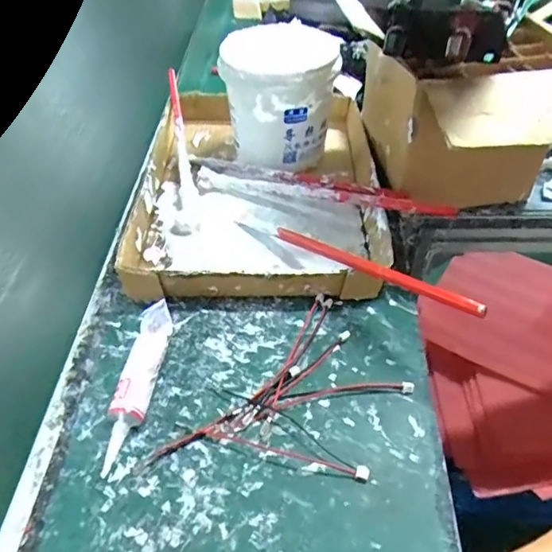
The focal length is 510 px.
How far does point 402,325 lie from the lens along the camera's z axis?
0.422m

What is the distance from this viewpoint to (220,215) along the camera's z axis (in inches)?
20.40

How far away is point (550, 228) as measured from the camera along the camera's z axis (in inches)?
20.29

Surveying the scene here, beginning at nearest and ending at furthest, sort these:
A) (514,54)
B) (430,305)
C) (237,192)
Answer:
(514,54) < (237,192) < (430,305)

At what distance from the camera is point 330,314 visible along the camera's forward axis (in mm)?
431

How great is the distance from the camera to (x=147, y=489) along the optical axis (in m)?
0.335

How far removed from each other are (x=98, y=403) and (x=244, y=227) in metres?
0.217

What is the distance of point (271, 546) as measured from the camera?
309 mm

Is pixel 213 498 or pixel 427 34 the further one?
pixel 427 34

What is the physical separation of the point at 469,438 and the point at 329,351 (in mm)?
516

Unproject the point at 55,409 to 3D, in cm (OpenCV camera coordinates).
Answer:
(-16.6, 10.0, 38.0)

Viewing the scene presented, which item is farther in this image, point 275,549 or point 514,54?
point 514,54

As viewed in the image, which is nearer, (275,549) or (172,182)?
(275,549)

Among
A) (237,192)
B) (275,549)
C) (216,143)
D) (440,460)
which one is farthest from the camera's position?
(216,143)

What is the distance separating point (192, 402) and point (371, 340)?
15.0cm

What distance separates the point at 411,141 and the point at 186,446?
0.320 m

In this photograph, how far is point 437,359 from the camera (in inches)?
37.17

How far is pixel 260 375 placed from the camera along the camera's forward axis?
39.2 cm

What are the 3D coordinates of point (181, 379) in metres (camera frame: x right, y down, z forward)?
(-0.073, 0.080, 0.393)

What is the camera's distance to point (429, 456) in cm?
34.5

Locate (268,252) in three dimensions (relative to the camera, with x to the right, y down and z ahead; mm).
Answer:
(-7, -23, 485)

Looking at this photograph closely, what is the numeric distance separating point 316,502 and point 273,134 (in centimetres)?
36.7

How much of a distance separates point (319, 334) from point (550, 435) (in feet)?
1.849
